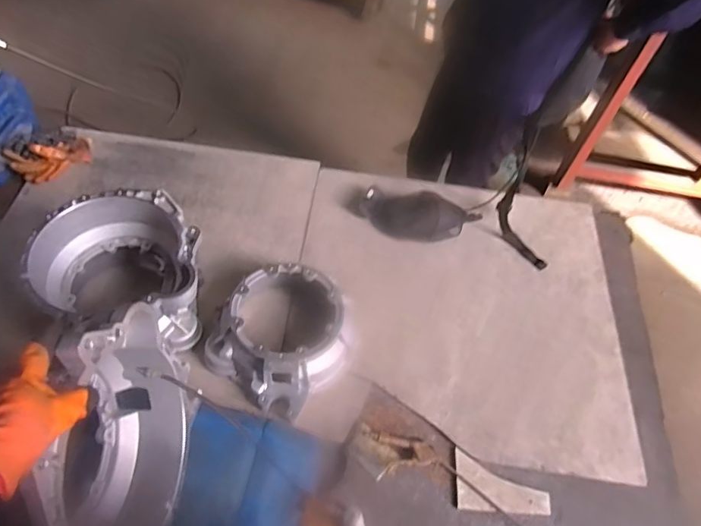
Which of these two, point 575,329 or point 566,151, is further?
point 566,151

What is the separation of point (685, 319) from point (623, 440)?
4.302 ft

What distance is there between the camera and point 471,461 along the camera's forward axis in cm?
108.3

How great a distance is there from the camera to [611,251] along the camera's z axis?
1517mm

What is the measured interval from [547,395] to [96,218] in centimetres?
111.2

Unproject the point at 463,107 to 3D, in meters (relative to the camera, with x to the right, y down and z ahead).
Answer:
(0.289, -0.401, 1.372)

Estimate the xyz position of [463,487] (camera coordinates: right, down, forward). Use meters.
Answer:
(0.233, 0.469, 1.046)

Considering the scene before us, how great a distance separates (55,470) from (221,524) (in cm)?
33.1

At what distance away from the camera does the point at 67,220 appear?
1075 mm

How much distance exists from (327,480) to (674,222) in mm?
2228

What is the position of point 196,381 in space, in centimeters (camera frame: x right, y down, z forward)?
(-36.1, 27.6, 114.8)

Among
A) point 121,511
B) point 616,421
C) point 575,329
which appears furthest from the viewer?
point 575,329

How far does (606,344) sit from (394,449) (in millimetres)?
635

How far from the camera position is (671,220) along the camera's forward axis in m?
2.489

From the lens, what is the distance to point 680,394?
212.3 cm

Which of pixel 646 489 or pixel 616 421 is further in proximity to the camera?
pixel 616 421

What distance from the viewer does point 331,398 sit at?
1.114 m

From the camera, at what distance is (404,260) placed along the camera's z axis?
1412 mm

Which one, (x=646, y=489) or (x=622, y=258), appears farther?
(x=622, y=258)

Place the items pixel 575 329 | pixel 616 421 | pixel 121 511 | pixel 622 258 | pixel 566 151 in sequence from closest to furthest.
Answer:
pixel 121 511
pixel 616 421
pixel 575 329
pixel 622 258
pixel 566 151

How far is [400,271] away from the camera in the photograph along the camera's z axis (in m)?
1.389

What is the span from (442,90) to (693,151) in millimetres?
1481

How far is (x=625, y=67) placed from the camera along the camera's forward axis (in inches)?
74.22
